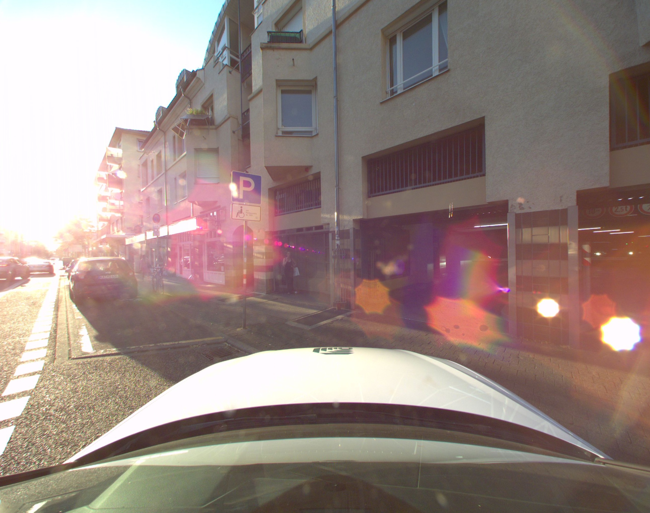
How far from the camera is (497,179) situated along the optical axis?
4.18m

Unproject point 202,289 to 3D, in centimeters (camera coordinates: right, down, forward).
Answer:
(-554, 148, 1064)

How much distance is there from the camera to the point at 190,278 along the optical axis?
48.4 ft

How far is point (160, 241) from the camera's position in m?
19.2

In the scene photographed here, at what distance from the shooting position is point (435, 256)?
11458mm

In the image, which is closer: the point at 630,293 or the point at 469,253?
the point at 630,293

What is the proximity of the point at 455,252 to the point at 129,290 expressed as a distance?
1478 centimetres

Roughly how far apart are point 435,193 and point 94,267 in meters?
10.8

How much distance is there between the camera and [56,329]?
5523 mm

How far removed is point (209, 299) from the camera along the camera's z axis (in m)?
8.30

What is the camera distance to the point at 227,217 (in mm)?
10896

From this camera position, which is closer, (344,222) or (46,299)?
(344,222)

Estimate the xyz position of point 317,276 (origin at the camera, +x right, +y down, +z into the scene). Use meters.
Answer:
(-0.48, 0.81, 9.23)

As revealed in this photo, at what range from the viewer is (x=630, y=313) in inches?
199

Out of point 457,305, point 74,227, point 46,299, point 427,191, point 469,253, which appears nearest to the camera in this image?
point 427,191

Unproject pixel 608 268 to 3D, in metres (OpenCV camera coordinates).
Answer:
(16.06, 0.75, 14.00)

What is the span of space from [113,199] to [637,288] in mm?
47888

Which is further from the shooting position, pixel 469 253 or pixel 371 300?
pixel 469 253

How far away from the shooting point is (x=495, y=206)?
454 cm

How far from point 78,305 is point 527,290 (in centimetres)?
1201

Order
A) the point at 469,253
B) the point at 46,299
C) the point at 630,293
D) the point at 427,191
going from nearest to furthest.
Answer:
1. the point at 427,191
2. the point at 630,293
3. the point at 46,299
4. the point at 469,253

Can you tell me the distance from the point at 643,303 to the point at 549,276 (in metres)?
4.62

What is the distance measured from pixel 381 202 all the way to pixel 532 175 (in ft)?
9.09
